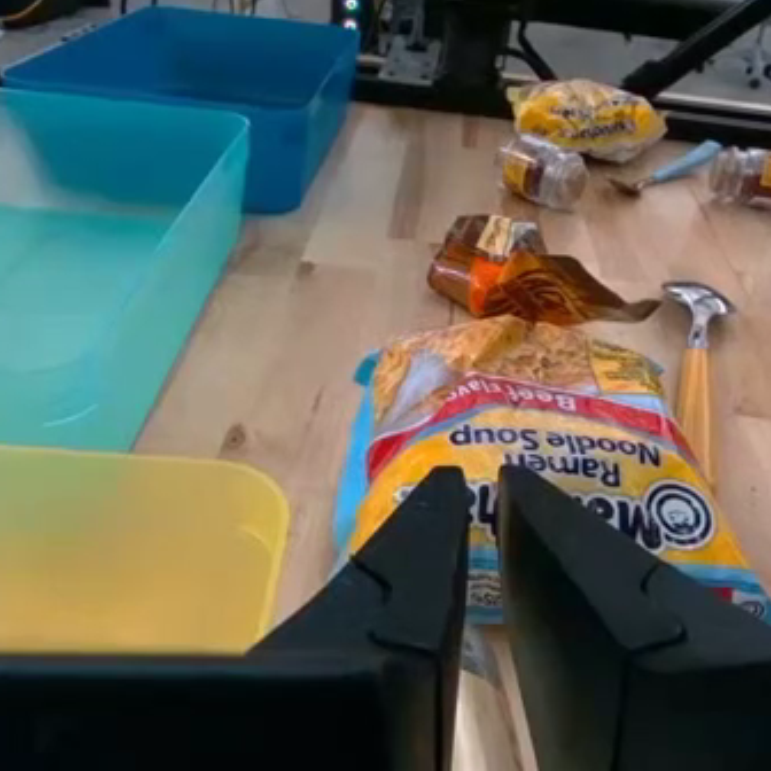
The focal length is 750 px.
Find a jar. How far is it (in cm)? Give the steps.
Position in the image: (756, 173)
Endpoints: (751, 206), (759, 149)
Apparent size = √((759 - 751)² + (206 - 149)²) = 58 px
Real size ≈ 4.2 cm
Distance from the camera = focal length · real size / apparent size = 750 · 4.2 / 58 = 54.3 cm
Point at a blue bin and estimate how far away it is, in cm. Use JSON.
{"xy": [260, 67], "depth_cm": 65.1}
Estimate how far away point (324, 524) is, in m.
0.262
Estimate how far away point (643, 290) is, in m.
0.435
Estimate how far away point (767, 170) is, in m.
0.548
